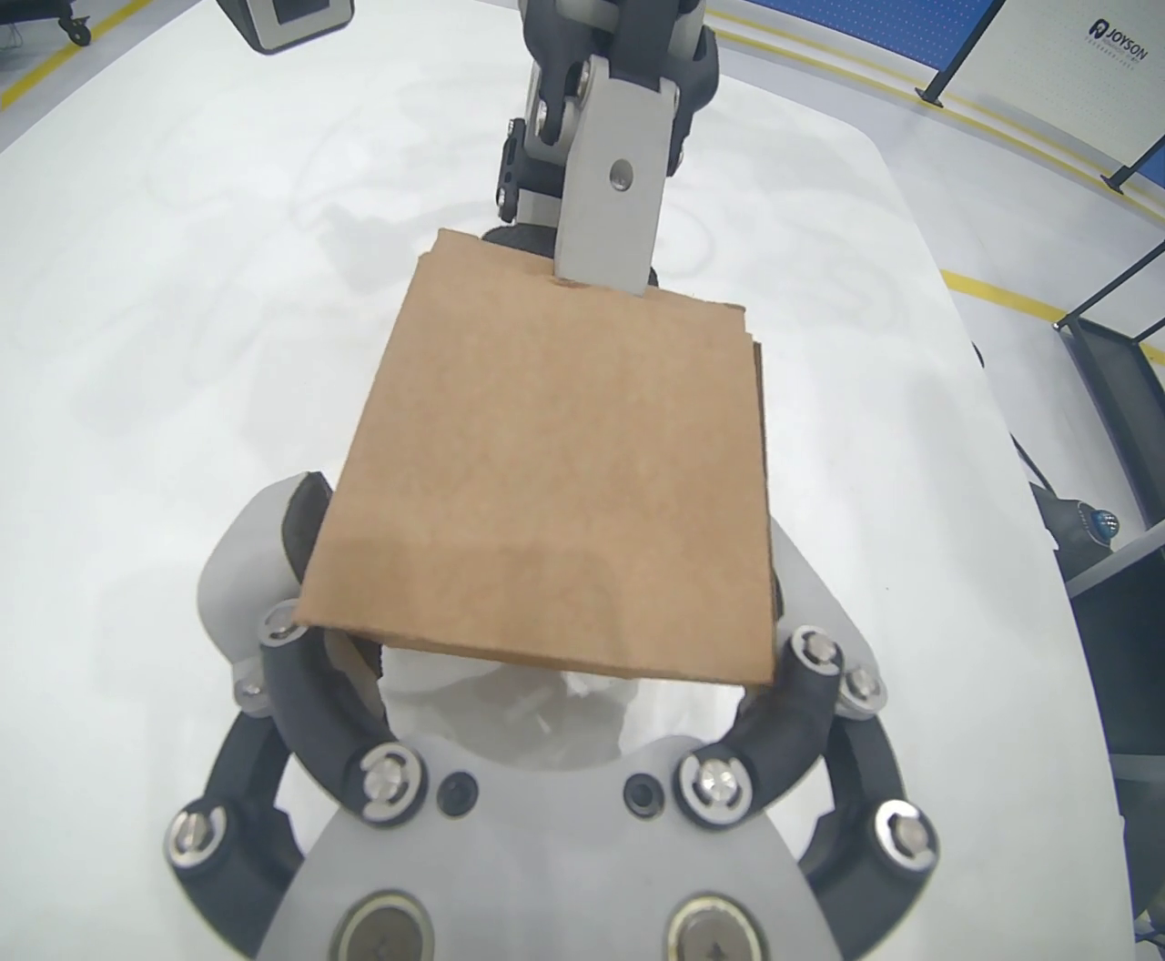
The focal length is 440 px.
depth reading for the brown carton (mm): 79
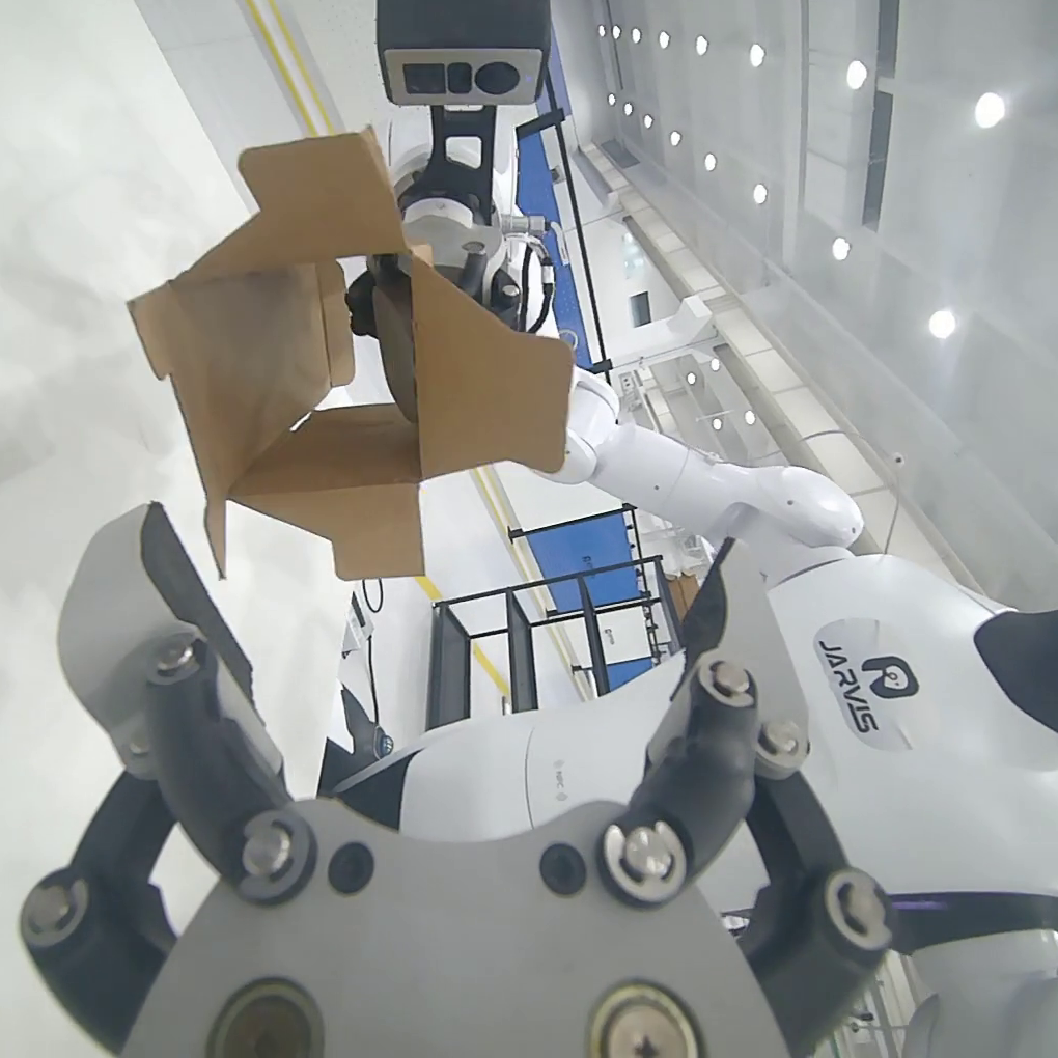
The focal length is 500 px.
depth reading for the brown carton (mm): 180
